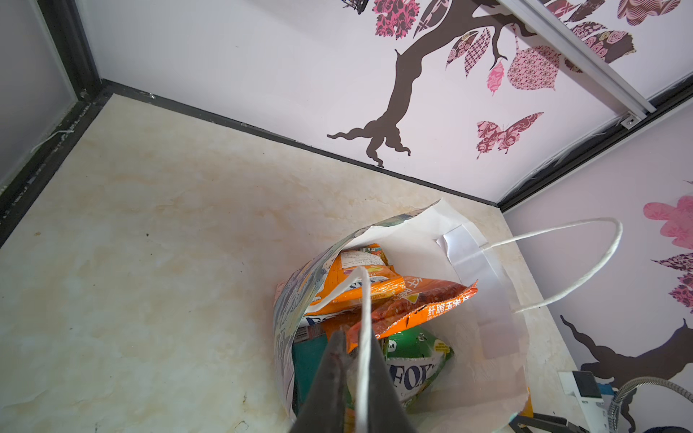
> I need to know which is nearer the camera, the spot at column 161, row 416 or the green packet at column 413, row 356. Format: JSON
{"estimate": "green packet at column 413, row 356"}
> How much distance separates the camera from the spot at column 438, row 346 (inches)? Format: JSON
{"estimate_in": 10.0}
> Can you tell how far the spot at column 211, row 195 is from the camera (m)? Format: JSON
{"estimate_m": 0.425}
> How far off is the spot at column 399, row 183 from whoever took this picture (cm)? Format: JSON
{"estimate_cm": 69.2}
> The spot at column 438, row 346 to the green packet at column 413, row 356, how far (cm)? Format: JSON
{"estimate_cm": 4.0}
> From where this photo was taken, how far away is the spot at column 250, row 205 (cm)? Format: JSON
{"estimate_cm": 45.0}
